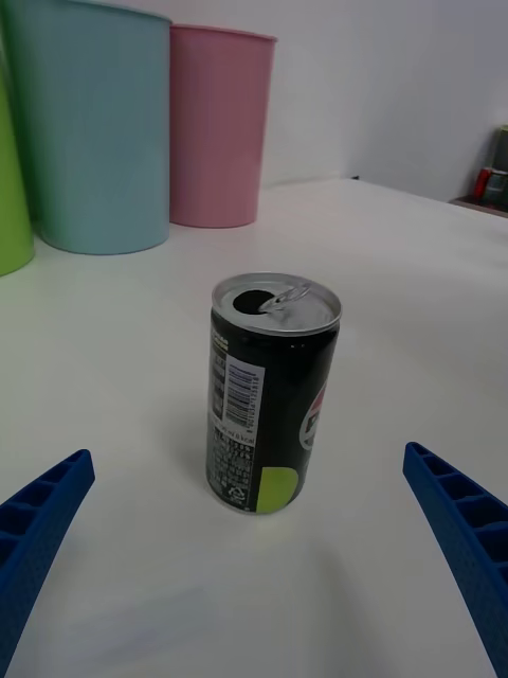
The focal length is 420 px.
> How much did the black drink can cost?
I can't tell the price of the can from this photo.
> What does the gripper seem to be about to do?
Pick up the drink can
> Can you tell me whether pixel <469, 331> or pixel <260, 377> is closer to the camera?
pixel <260, 377>
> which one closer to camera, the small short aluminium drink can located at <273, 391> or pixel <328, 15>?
small short aluminium drink can located at <273, 391>
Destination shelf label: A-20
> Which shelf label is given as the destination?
The destination shelf label is A-20.
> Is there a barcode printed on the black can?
Yes, there is
